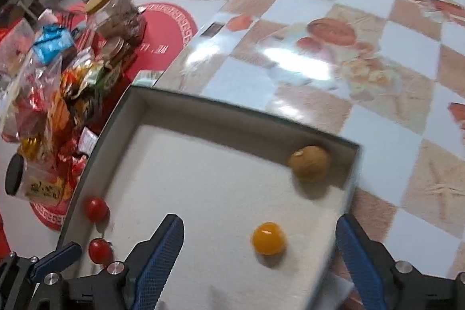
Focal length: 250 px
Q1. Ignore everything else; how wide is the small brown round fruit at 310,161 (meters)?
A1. 0.027

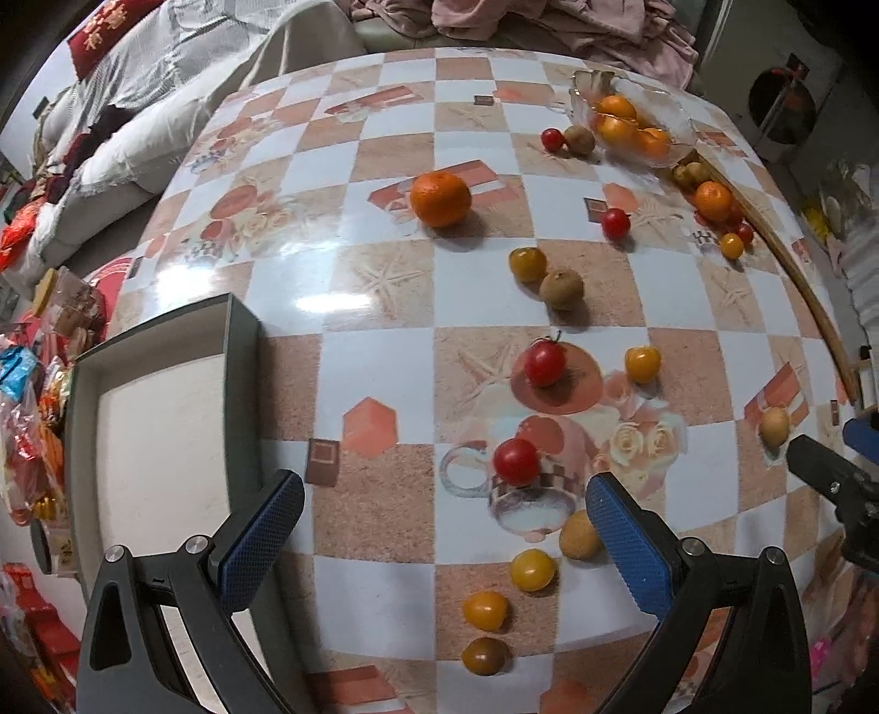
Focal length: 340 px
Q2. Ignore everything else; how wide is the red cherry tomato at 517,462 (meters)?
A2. 0.022

